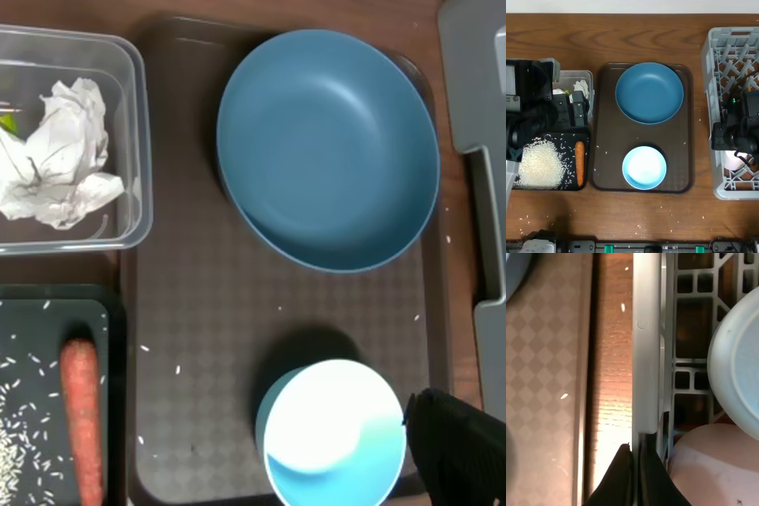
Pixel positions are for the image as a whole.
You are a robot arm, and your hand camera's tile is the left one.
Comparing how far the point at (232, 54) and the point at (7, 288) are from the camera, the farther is the point at (232, 54).
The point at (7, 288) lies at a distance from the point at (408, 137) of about 361 mm.
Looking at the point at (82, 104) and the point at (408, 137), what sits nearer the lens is the point at (82, 104).
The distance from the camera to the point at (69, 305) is 332 mm.
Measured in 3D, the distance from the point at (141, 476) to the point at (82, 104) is 279 mm.
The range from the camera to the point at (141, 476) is 340 mm.
